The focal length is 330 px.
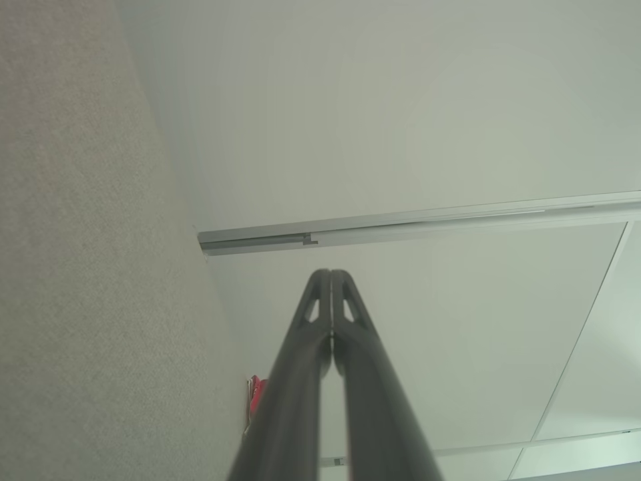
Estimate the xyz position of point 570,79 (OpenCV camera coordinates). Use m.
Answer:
(0.481, -0.310, 0.599)

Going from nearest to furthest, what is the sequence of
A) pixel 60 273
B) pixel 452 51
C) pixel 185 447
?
pixel 60 273
pixel 185 447
pixel 452 51

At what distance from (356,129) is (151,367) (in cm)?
52.8

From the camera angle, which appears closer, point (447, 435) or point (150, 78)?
point (150, 78)

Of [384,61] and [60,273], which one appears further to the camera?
[384,61]

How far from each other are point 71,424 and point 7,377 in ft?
0.168

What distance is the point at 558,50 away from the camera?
1.883 feet

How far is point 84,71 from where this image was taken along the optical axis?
0.243 meters

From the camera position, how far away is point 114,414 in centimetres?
21.9

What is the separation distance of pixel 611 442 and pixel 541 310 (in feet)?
3.372

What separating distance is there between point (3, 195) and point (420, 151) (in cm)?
63.5

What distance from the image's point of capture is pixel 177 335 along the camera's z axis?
0.321m

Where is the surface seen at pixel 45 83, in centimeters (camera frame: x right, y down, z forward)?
(-16.7, -9.6, 20.3)

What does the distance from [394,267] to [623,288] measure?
2.226ft

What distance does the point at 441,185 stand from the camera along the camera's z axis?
2.301 ft

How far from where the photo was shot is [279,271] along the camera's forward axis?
0.800m

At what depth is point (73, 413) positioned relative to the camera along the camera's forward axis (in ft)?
0.613

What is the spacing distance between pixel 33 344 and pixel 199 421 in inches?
8.74

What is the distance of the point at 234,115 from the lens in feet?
1.996

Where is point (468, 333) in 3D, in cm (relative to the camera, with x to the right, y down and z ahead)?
(43.5, 27.3, 92.3)

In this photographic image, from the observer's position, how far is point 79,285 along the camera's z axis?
0.207 m

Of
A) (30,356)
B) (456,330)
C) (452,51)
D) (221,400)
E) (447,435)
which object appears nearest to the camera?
(30,356)

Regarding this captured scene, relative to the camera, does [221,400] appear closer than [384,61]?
Yes
